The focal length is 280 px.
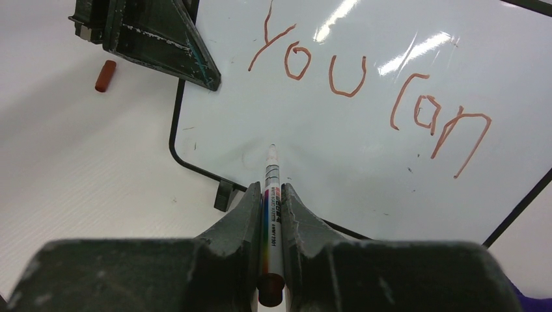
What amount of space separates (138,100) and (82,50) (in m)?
0.11

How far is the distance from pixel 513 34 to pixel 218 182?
265 millimetres

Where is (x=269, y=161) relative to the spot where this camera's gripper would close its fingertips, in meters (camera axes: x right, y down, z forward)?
(-0.002, -0.014, 0.039)

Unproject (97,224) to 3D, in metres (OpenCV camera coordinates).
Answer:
(-0.166, 0.063, 0.261)

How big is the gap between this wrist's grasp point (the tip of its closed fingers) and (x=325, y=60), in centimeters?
11.4

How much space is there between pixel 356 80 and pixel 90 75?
0.31 metres

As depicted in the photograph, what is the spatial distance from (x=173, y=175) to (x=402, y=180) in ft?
0.72

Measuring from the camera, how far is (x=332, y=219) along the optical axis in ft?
0.86

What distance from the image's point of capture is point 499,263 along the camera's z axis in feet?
1.00

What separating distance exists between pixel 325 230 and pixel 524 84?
0.625 feet

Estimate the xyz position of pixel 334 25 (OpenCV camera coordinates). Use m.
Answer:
(0.043, -0.093, 0.198)

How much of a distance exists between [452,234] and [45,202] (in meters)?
0.37

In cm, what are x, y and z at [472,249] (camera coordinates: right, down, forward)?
(2.4, 1.1, 3.4)

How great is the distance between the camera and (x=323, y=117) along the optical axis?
0.748ft

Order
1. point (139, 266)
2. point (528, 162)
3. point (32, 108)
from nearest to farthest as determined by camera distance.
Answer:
point (139, 266), point (528, 162), point (32, 108)

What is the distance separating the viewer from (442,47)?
0.19 m

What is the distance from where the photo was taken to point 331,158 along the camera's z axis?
0.24 meters

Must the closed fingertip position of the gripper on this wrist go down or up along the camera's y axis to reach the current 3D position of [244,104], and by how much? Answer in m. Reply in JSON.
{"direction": "up", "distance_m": 0.061}

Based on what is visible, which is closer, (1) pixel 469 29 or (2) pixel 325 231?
(2) pixel 325 231

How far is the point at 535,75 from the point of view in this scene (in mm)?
179

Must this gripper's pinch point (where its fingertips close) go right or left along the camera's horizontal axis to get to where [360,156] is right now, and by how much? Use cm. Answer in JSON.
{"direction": "right", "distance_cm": 7.3}

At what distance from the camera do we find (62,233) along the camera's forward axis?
0.25 metres

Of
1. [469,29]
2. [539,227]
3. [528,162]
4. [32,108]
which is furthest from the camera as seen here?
[539,227]

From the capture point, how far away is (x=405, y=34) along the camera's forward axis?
0.620 feet

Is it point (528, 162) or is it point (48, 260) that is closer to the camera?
point (48, 260)

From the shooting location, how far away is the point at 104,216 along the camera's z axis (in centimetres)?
26.6
